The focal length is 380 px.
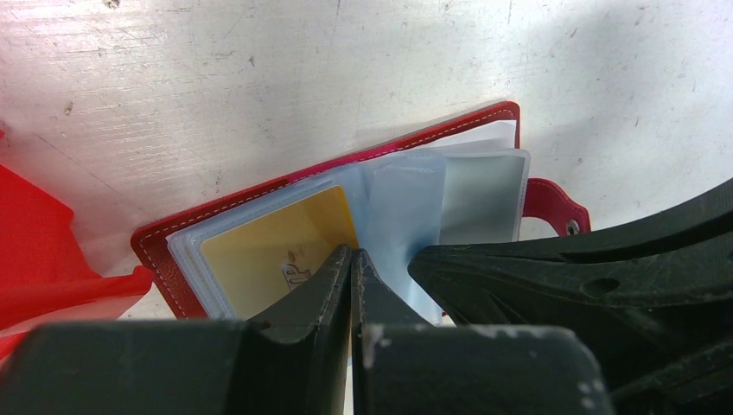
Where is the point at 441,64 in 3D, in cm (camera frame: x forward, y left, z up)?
(14.2, -2.9, 5.6)

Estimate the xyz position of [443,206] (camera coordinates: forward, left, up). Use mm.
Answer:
(162, -34, 3)

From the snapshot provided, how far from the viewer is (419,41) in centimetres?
13.6

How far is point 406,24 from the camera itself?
131 millimetres

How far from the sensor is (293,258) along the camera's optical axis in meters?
0.144

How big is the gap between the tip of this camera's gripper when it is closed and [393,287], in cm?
3.5

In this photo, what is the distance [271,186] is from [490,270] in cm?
8.6

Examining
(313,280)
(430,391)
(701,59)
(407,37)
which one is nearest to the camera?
(430,391)

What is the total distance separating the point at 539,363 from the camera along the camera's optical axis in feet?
0.100

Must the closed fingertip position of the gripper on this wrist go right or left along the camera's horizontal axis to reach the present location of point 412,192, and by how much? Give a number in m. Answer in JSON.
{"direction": "right", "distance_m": 0.025}

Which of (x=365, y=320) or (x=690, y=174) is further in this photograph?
(x=690, y=174)

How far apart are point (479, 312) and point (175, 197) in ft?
0.395

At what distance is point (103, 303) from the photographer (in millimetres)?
93

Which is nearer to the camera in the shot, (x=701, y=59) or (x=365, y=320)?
(x=365, y=320)

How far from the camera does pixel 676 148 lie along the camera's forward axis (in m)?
0.215

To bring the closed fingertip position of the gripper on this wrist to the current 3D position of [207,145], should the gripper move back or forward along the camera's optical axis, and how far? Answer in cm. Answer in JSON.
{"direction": "back", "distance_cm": 2.4}

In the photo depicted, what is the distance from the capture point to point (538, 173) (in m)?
0.185

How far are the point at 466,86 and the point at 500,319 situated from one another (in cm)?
9.2

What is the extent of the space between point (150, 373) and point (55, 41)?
0.114 m

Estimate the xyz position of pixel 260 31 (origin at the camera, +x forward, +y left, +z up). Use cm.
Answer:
(11.7, 3.3, 5.7)

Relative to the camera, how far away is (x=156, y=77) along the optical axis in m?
0.112

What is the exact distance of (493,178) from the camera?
0.525 ft

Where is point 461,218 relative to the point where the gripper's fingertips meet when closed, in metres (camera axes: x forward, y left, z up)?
(0.017, -0.048, 0.014)

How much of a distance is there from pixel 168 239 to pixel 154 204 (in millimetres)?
13

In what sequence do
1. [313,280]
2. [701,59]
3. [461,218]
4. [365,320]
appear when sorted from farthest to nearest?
[701,59] > [461,218] > [313,280] > [365,320]

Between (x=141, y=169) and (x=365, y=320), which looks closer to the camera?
(x=365, y=320)

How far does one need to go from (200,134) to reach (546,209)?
15.2cm
